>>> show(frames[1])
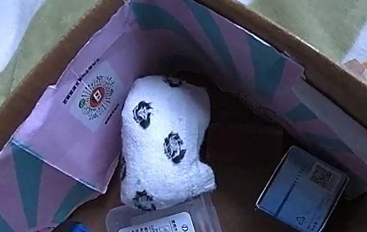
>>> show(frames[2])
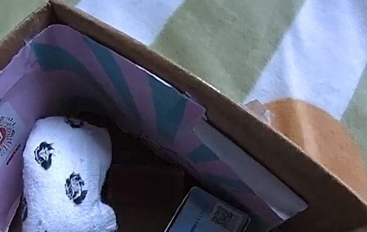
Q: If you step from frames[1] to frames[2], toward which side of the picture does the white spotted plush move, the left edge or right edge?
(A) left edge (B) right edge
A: A
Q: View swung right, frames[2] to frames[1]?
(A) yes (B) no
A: B
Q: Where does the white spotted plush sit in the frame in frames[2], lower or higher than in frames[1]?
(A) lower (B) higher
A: A
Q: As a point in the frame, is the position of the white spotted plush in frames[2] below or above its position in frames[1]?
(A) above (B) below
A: B
